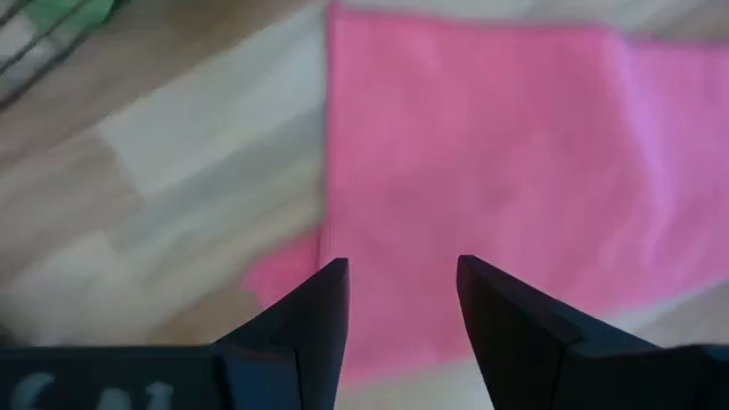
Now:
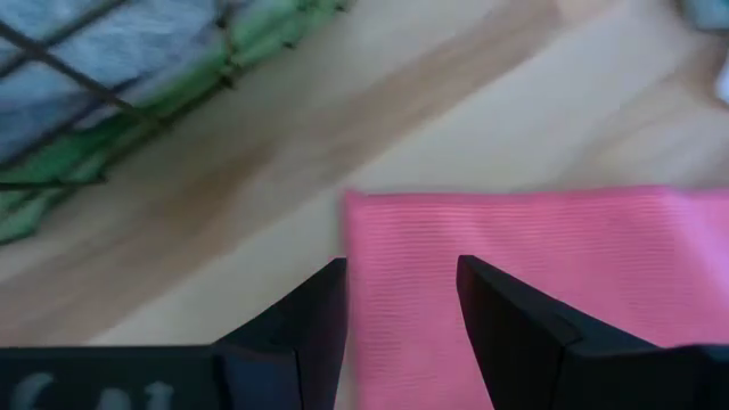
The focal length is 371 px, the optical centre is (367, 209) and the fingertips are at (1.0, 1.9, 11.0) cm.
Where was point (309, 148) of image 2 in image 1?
out of view
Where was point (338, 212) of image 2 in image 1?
[325, 26]
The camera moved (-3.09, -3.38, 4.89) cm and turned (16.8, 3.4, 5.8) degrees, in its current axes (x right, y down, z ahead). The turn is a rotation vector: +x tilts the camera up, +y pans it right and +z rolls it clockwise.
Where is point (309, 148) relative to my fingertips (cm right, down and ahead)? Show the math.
In image 1: out of view, so can't triangulate
Estimated depth ≈ 15.1 cm
Right of the camera = (x − centre x) × depth ÷ focal length = (309 − 367) × 15.1 ÷ 371 = -2.4 cm
Down from the camera = (y − centre y) × depth ÷ focal length = (148 − 209) × 15.1 ÷ 371 = -2.5 cm
Offset = (right, down, depth) − fingertips = (-2.4, -2.5, 15.1) − (1.0, 1.9, 11.0) = (-3.4, -4.4, 4.1) cm
Would the fingertips close on that exact spot? no
